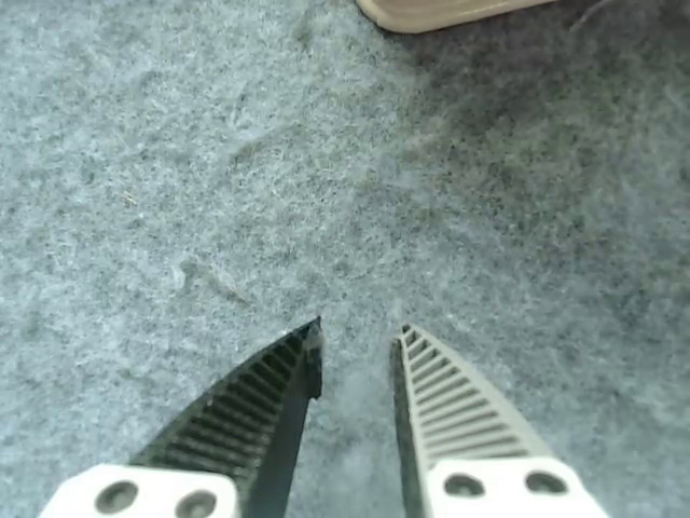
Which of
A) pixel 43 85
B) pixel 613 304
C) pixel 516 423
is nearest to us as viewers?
pixel 516 423

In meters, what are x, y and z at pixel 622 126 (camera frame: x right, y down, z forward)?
(0.076, -0.036, 0.134)

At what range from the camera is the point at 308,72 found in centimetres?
14.7

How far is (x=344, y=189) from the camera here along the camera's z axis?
14.2 centimetres

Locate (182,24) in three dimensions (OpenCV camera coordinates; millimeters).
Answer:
(-51, -74, 154)

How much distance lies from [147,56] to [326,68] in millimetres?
57

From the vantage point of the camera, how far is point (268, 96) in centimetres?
14.8

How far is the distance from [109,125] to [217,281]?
0.200 ft

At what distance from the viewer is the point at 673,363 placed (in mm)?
127

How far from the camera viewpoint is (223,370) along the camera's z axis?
141 mm

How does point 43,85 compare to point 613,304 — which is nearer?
point 613,304

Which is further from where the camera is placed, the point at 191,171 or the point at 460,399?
the point at 191,171

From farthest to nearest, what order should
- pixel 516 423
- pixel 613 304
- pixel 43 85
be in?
pixel 43 85 > pixel 613 304 > pixel 516 423

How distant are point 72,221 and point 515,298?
134mm

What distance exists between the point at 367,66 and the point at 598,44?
6.5 cm

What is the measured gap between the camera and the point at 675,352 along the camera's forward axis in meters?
0.127

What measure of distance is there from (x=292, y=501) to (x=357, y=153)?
99 millimetres

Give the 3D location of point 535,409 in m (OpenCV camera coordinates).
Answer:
(0.051, 0.040, 0.130)

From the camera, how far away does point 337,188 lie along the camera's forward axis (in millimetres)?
142

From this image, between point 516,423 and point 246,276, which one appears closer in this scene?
point 516,423

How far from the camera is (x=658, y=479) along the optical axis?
0.408 feet

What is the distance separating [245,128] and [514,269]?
88mm

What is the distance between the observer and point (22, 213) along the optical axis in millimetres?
154
